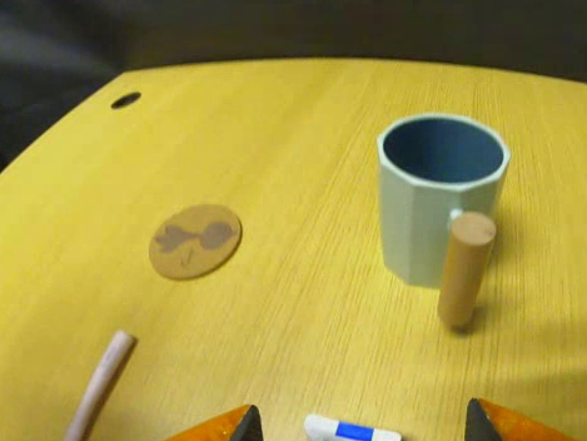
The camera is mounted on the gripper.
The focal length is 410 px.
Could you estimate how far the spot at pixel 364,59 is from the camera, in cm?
Looks like 55.1 cm.
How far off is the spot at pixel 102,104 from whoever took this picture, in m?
Close to 0.604 m.
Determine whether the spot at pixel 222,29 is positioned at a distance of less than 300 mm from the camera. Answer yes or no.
No
